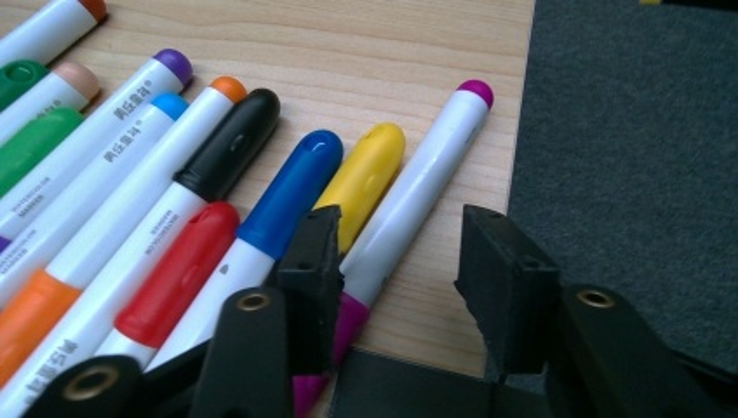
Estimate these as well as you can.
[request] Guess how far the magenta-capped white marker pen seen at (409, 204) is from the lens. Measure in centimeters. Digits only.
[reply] 12.3
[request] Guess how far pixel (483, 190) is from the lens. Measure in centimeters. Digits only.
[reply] 13.4
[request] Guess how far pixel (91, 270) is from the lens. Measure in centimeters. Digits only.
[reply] 12.1
